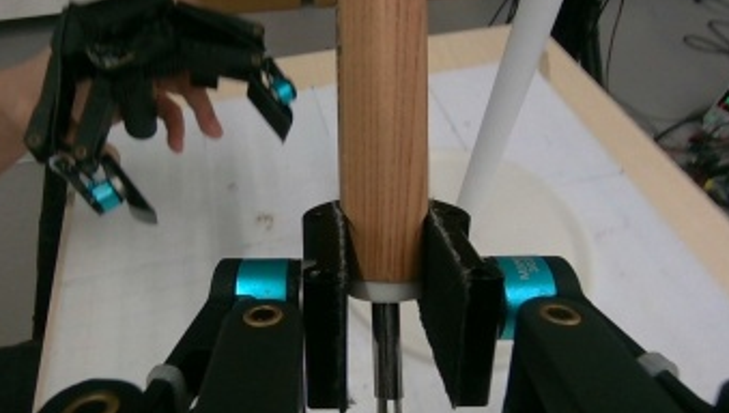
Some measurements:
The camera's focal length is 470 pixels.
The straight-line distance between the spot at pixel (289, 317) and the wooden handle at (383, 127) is 39 millimetres.
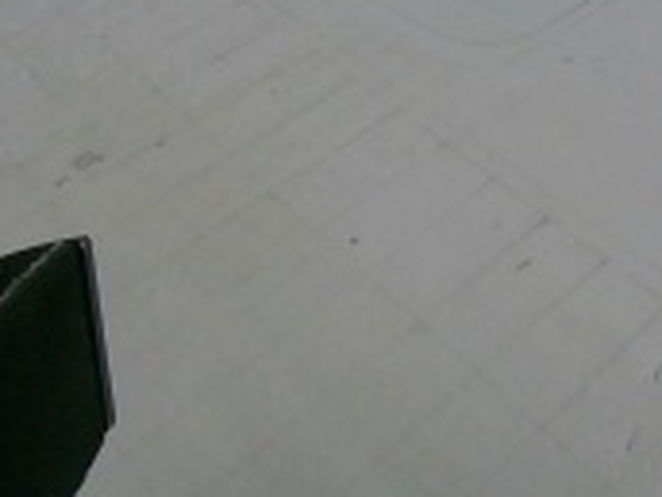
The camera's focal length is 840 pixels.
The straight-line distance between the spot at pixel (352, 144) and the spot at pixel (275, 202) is 30 millimetres.
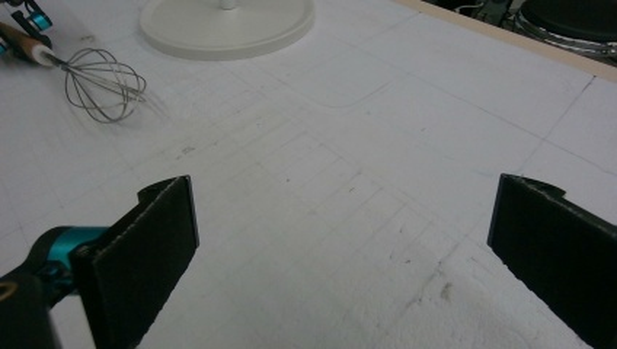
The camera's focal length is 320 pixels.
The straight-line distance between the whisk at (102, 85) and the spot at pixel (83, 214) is 153 millimetres.
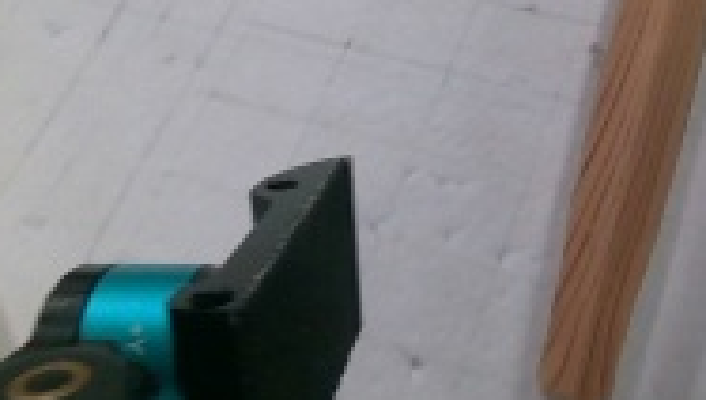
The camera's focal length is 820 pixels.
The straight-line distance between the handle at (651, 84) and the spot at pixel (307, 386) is 89 millimetres.
